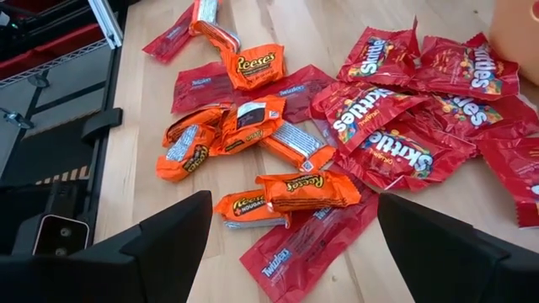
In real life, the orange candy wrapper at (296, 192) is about 7.1cm long.
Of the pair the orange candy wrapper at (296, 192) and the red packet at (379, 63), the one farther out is the red packet.
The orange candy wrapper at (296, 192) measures 2.6cm across.
